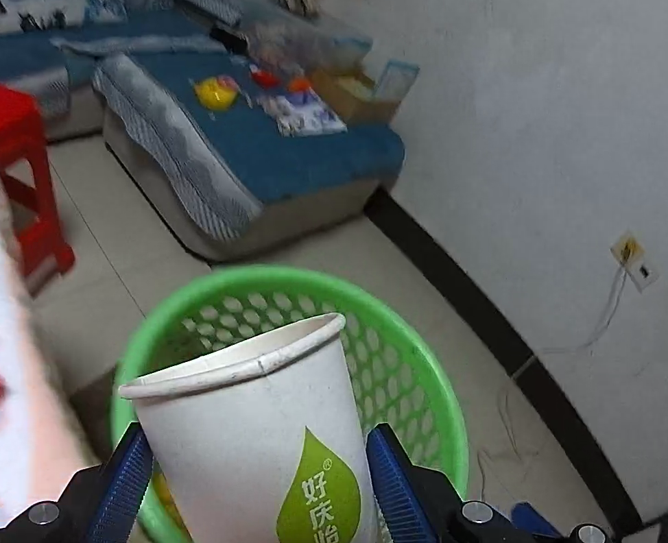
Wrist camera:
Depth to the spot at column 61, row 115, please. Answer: 111.6 cm.
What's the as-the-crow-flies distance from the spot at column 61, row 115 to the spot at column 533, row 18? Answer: 152.4 cm.
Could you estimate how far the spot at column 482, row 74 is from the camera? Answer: 119.6 cm.
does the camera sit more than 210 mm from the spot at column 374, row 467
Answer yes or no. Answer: No.
